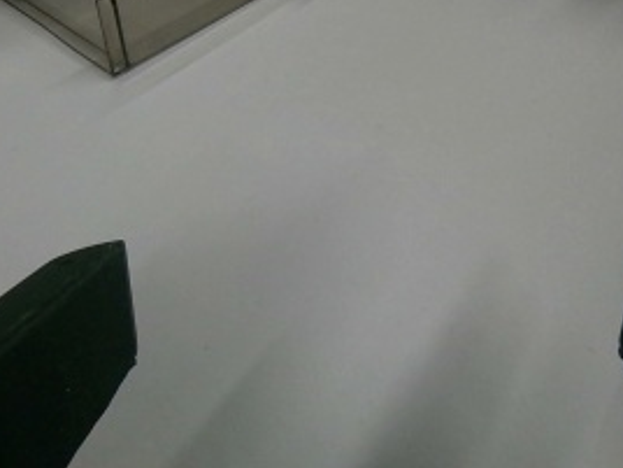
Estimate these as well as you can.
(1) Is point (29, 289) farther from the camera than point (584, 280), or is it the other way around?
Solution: Point (584, 280)
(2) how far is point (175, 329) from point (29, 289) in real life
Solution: 6.7 centimeters
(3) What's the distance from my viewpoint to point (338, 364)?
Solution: 13.7 centimeters
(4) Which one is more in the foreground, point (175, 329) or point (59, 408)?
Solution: Point (59, 408)
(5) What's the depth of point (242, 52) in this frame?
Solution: 21.0 centimeters
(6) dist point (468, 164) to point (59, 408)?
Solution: 15.5 centimeters
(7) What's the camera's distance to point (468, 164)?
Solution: 18.5 centimeters
